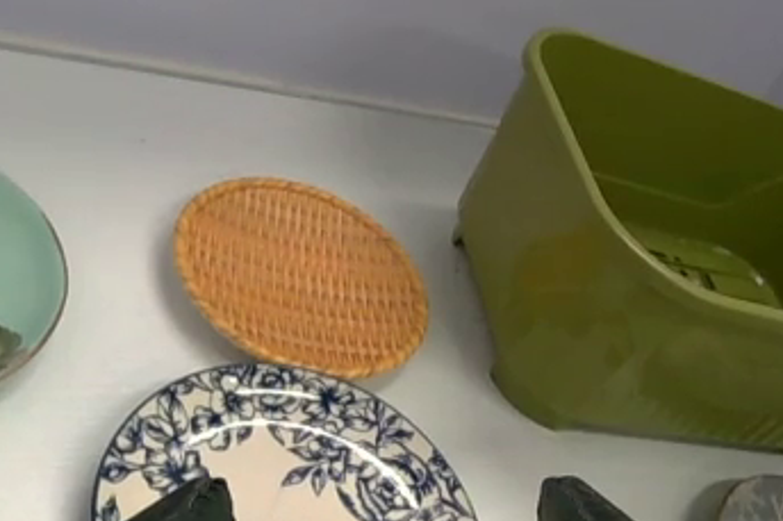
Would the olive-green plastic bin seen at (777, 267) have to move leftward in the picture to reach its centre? yes
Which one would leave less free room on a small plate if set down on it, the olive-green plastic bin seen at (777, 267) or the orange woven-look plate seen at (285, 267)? the olive-green plastic bin
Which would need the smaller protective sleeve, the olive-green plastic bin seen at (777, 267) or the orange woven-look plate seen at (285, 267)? the orange woven-look plate
